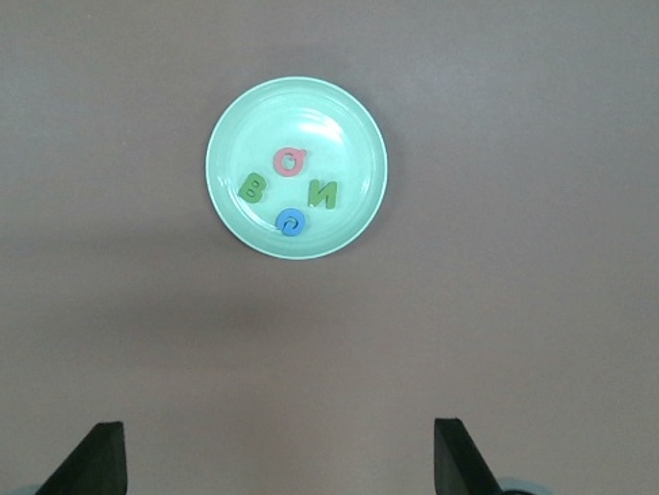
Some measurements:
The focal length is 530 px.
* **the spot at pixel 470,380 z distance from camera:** 64 cm.
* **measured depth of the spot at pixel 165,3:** 56 cm.
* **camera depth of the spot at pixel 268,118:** 58 cm.
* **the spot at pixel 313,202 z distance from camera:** 59 cm.
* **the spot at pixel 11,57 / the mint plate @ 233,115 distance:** 26 cm.
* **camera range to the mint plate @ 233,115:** 56 cm.
